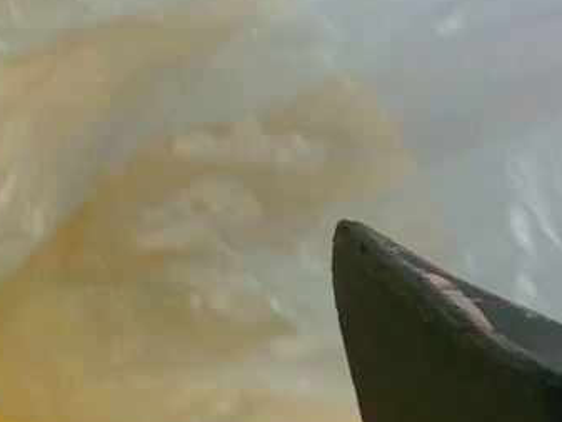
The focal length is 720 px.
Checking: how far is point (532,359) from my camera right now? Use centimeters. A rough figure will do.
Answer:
9
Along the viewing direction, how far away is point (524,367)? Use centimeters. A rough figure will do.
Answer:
8
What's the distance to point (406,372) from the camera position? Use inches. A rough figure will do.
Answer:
5
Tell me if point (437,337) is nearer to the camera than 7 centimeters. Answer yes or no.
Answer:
No
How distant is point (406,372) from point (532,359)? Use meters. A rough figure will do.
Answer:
0.03
